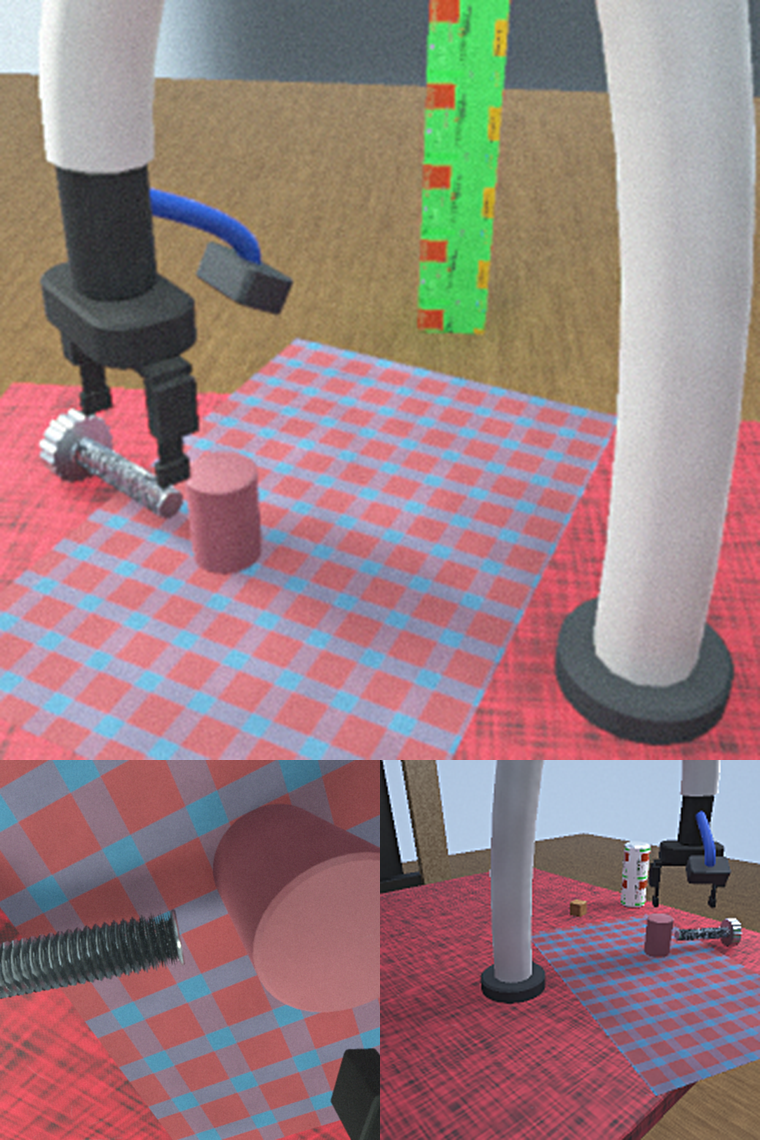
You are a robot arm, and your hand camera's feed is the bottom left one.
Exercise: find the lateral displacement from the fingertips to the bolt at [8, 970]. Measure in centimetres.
4.9 cm left, approximately.
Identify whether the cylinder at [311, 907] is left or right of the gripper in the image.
Easy: right.
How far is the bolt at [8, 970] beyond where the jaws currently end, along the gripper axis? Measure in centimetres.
Around 4.1 cm forward.
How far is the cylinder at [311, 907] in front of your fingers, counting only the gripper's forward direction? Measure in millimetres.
9 mm or so.
